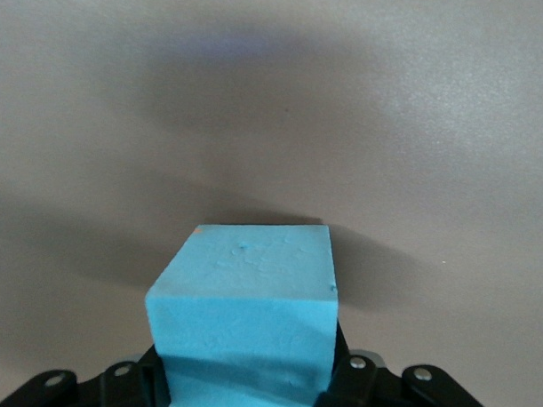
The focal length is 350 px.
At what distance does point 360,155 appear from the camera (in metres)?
0.148

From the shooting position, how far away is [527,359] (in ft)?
0.551

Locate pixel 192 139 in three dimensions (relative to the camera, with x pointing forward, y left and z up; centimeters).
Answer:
(15.9, 3.6, 2.9)

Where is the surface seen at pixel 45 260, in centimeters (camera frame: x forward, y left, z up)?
(19.7, 12.9, -3.3)

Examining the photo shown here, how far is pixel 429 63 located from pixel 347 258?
0.300ft

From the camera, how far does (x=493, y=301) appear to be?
0.527 feet

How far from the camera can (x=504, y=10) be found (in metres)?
0.122

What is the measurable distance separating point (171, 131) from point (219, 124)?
0.023 metres

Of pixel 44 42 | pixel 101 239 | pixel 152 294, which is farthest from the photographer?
pixel 101 239

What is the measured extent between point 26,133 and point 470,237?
0.218 m

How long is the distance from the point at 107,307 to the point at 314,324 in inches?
5.78

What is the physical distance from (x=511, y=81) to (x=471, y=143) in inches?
1.04

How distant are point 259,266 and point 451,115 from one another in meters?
0.097

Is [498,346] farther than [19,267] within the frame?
No

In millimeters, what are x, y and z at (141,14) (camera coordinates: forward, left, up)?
(144, 54, 79)

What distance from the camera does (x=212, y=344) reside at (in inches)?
4.43

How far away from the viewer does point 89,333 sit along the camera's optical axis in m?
0.211

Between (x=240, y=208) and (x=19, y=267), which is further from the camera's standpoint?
(x=19, y=267)

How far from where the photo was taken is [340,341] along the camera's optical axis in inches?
5.07

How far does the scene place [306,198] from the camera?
0.522 feet

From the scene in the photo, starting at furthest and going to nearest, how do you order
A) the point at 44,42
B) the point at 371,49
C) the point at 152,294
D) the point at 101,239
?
the point at 101,239
the point at 44,42
the point at 371,49
the point at 152,294

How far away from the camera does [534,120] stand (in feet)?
0.433
